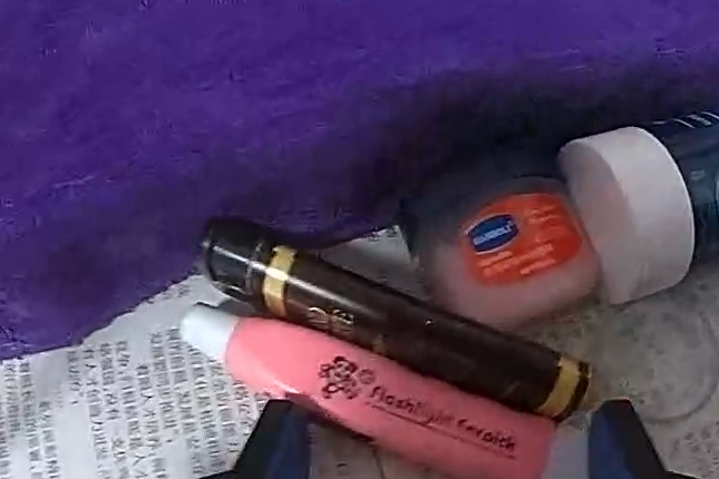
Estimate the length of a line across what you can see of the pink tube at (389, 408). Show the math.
True span ≈ 1.5 cm
Endpoints: (377, 444), (404, 368)
Apparent span = √((404 − 377)² + (444 − 368)²) = 81 px
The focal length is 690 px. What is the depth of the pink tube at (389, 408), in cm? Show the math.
Distance = focal length × true span / apparent span = 690 × 1.5 / 81 = 12.8 cm
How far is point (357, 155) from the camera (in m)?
0.124
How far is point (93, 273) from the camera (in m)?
0.117
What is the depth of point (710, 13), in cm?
19.6
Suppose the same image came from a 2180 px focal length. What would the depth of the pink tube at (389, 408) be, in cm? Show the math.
Distance = focal length × true span / apparent span = 2180 × 1.5 / 81 = 40.4 cm
